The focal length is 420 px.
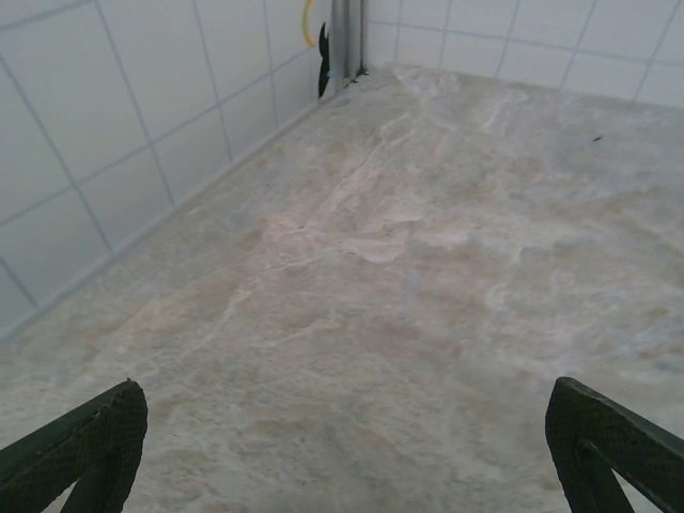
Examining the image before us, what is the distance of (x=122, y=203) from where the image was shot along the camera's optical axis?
33.3 cm

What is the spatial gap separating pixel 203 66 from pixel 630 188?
0.36 meters

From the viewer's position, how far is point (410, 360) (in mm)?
214

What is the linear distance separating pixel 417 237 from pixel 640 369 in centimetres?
14.2

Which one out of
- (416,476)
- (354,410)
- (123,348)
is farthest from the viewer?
(123,348)

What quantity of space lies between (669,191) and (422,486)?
294 millimetres

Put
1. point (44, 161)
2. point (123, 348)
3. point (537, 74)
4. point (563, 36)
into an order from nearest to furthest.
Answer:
point (123, 348), point (44, 161), point (563, 36), point (537, 74)

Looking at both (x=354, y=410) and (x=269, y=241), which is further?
(x=269, y=241)

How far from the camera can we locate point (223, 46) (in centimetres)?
37.6

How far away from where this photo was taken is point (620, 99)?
43.1cm

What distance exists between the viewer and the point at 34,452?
0.207 ft

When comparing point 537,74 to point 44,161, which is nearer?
point 44,161

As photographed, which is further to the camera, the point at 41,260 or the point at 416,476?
the point at 41,260

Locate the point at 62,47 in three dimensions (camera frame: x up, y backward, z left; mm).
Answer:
(133, -262, 176)

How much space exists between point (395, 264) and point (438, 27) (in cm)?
36.9

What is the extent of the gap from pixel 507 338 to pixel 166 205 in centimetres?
30.1

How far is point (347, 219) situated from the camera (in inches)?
11.74

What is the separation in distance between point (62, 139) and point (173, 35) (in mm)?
121

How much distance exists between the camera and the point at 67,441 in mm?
69

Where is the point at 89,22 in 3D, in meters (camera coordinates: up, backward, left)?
(0.154, -0.271, 0.165)

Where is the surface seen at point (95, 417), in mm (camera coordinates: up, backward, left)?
(-29, -77, 45)

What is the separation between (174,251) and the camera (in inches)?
10.97

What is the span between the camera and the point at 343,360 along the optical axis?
0.21 m
